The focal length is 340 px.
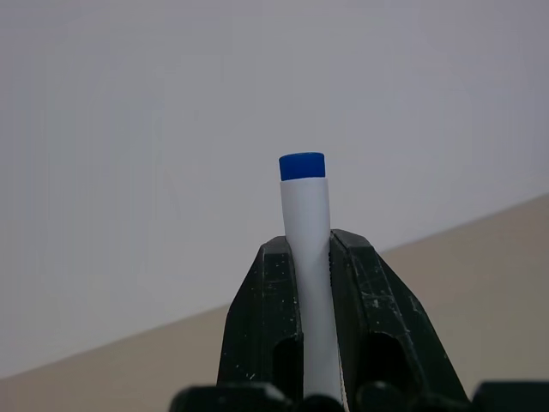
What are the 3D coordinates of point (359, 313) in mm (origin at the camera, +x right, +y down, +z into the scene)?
(16, 20, 64)

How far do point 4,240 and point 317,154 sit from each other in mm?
526

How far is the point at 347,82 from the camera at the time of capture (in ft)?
1.776

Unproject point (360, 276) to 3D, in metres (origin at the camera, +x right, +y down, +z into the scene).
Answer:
(0.018, 0.014, 0.071)

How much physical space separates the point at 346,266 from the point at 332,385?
4.0cm

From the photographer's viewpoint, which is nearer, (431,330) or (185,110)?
(431,330)

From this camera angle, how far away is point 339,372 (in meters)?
0.092

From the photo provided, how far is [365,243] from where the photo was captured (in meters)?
0.082

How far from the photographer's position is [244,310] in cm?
6.7

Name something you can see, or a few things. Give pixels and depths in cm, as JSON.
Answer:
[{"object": "blue-capped marker", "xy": [304, 197], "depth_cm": 9.0}]

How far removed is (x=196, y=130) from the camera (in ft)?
1.603

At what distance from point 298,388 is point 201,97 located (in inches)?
18.69

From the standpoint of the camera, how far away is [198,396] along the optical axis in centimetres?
5.0

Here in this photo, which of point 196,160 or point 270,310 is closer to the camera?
point 270,310

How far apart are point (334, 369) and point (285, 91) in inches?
18.77

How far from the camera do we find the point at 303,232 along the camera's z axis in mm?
91

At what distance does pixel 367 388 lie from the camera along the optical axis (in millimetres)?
57

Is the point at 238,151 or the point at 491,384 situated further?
the point at 238,151
